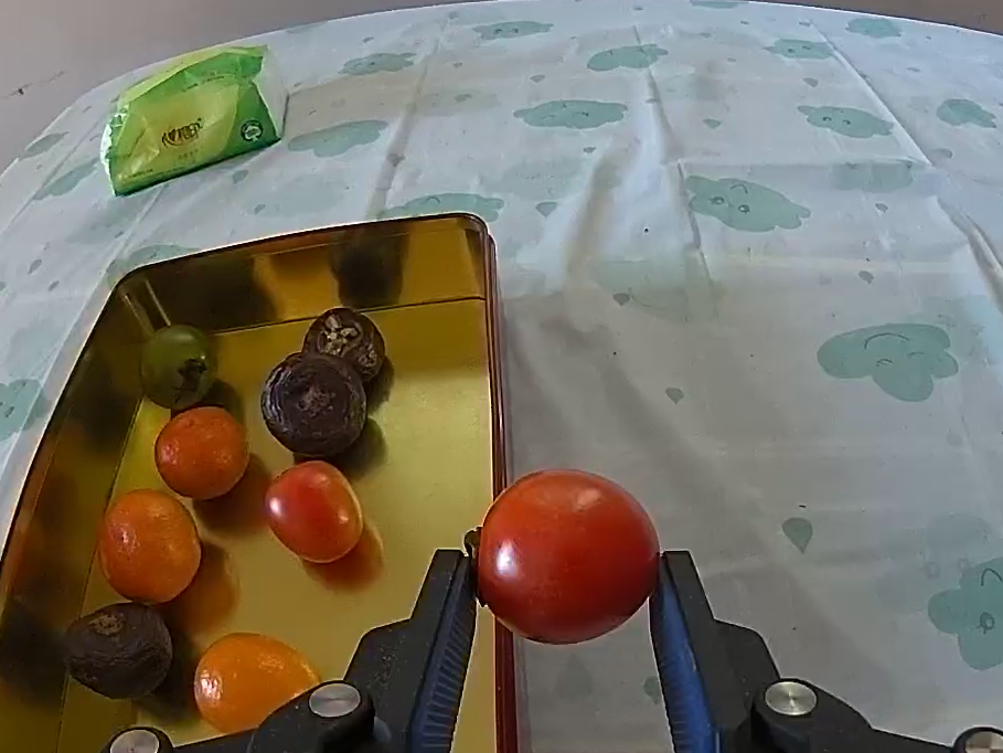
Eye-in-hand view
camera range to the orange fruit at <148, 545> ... 195 mm.
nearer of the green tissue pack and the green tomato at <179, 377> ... The green tomato.
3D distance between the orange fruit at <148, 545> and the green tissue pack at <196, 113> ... 331 mm.
